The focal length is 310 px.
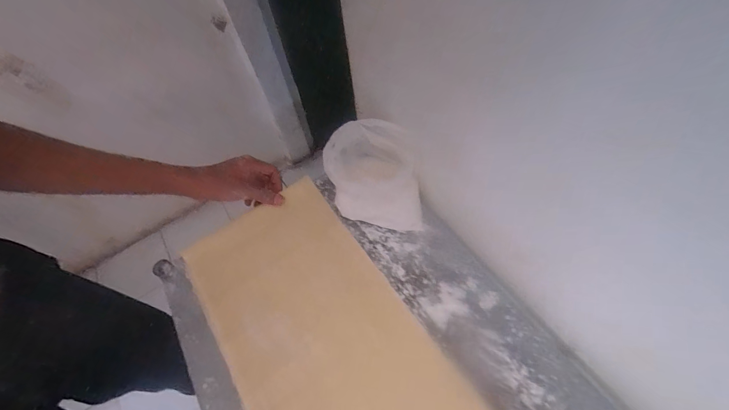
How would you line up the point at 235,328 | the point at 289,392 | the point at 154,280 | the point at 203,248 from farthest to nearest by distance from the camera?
the point at 154,280 → the point at 203,248 → the point at 235,328 → the point at 289,392

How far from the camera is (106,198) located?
1.251 meters

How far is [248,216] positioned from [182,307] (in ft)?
0.506

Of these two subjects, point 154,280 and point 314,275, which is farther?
point 154,280

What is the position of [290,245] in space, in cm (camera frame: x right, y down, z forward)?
(-11.1, 6.1, 46.4)

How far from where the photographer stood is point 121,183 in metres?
0.404

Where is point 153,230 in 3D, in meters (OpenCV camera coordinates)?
(-0.910, 0.111, 1.327)

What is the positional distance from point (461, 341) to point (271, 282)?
0.870 feet

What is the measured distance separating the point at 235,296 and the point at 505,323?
361 millimetres

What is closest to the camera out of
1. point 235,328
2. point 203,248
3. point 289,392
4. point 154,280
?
point 289,392

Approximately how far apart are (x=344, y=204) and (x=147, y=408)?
725 millimetres

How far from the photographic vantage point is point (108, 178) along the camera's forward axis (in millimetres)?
397

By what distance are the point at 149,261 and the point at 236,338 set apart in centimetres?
114.3

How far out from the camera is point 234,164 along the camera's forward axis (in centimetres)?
46.0

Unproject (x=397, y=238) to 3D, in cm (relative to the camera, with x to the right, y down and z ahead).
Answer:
(5.0, 5.1, 46.6)

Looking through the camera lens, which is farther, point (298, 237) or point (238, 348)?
point (298, 237)

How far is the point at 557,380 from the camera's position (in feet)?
1.149

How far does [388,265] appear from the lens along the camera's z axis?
0.444 m

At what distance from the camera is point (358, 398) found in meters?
0.354

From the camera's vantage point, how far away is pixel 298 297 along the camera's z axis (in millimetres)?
425

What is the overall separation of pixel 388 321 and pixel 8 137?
49.0 cm

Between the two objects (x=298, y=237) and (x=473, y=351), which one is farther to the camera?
(x=298, y=237)

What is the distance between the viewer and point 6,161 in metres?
0.347
